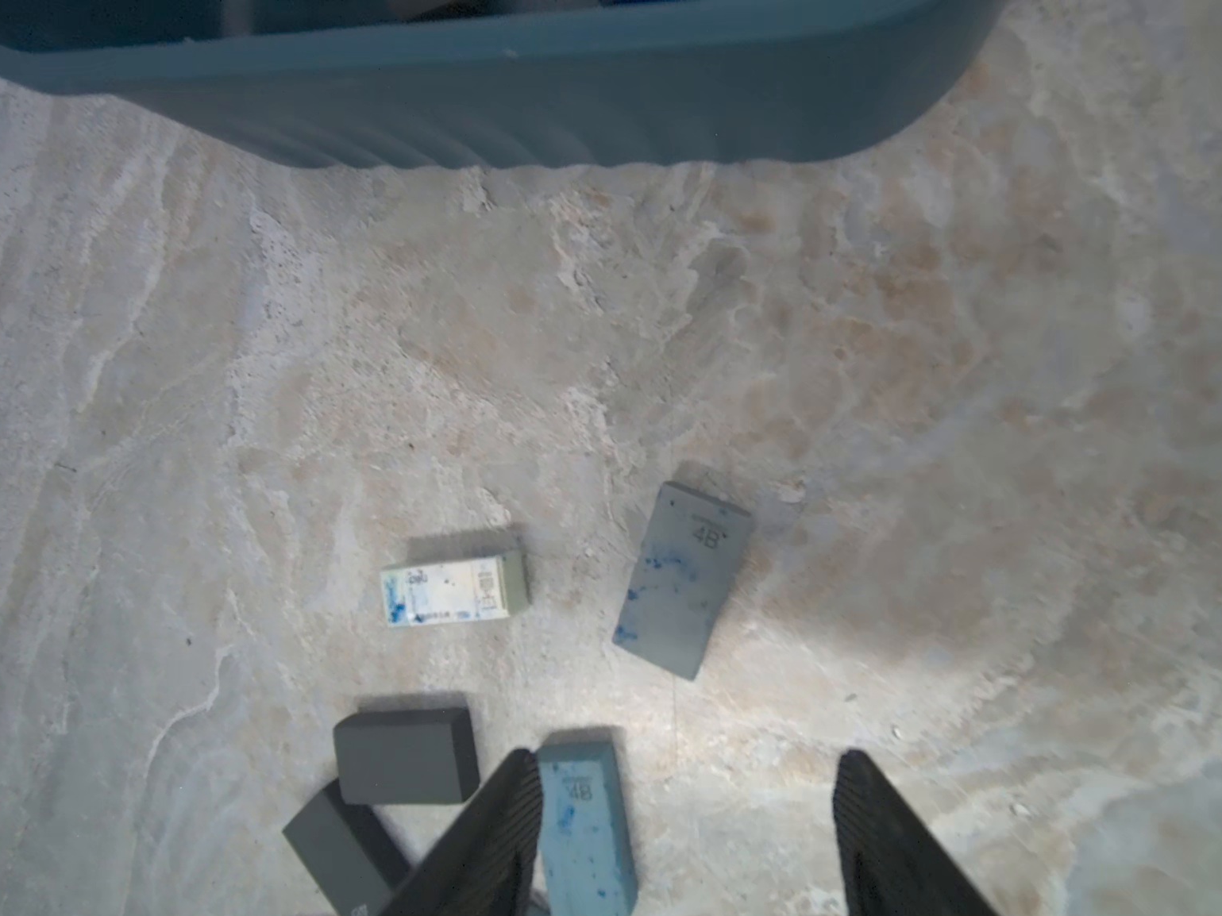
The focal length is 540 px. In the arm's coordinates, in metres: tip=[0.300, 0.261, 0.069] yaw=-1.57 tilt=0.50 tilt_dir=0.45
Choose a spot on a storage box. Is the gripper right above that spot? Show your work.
Storage box: pixel (541, 108)
Going straight down, the gripper lands at: (741, 669)
Gap right in the picture ~ -0.033 m
Gap up in the picture ~ 0.118 m
Picture right, in the arm's axes = (cos(yaw), sin(yaw)) = (cos(-1.57), sin(-1.57)) = (0.001, -1.000)
Picture up, in the arm's axes = (-sin(yaw), cos(yaw)) = (1.000, 0.001)
Move = gap right * picture right + gap up * picture up = -0.033 * (0.001, -1.000) + 0.118 * (1.000, 0.001) = (0.118, 0.033) m
Target = tip + move = (0.300, 0.261) + (0.118, 0.033) = (0.418, 0.294) m
Distance to move = sqrt(0.118**2 + 0.033**2) = 0.123 m
Lined up (within 0.02 m)? 0.123 >= 0.02, so no
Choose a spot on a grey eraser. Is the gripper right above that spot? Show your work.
Grey eraser: pixel (680, 582)
Going straight down, the gripper lands at: (741, 669)
Gap right in the picture ~ -0.014 m
Gap up in the picture ~ 0.024 m
Picture right, in the arm's axes = (cos(yaw), sin(yaw)) = (cos(-1.57), sin(-1.57)) = (0.001, -1.000)
Picture up, in the arm's axes = (-sin(yaw), cos(yaw)) = (1.000, 0.001)
Move = gap right * picture right + gap up * picture up = -0.014 * (0.001, -1.000) + 0.024 * (1.000, 0.001) = (0.024, 0.014) m
Target = tip + move = (0.300, 0.261) + (0.024, 0.014) = (0.324, 0.275) m
Distance to move = sqrt(0.024**2 + 0.014**2) = 0.028 m
Lined up (within 0.02 m)? 0.028 >= 0.02, so no
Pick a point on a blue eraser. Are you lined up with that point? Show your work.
Blue eraser: pixel (585, 828)
Going straight down, the gripper lands at: (741, 669)
Gap right in the picture ~ -0.042 m
Gap up in the picture ~ -0.043 m
Picture right, in the arm's axes = (cos(yaw), sin(yaw)) = (cos(-1.57), sin(-1.57)) = (0.001, -1.000)
Picture up, in the arm's axes = (-sin(yaw), cos(yaw)) = (1.000, 0.001)
Move = gap right * picture right + gap up * picture up = -0.042 * (0.001, -1.000) + (-0.043) * (1.000, 0.001) = (-0.043, 0.042) m
Target = tip + move = (0.300, 0.261) + (-0.043, 0.042) = (0.257, 0.303) m
Distance to move = sqrt((-0.043)**2 + 0.042**2) = 0.060 m
Lined up (within 0.02 m)? 0.060 >= 0.02, so no
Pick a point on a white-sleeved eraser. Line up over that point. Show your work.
White-sleeved eraser: pixel (454, 590)
Going straight down, the gripper lands at: (741, 669)
Gap right in the picture ~ -0.080 m
Gap up in the picture ~ 0.019 m
Picture right, in the arm's axes = (cos(yaw), sin(yaw)) = (cos(-1.57), sin(-1.57)) = (0.001, -1.000)
Picture up, in the arm's axes = (-sin(yaw), cos(yaw)) = (1.000, 0.001)
Move = gap right * picture right + gap up * picture up = -0.080 * (0.001, -1.000) + 0.019 * (1.000, 0.001) = (0.019, 0.080) m
Target = tip + move = (0.300, 0.261) + (0.019, 0.080) = (0.319, 0.341) m
Distance to move = sqrt(0.019**2 + 0.080**2) = 0.082 m
Already lined up (within 0.02 m)? 0.082 >= 0.02, so no
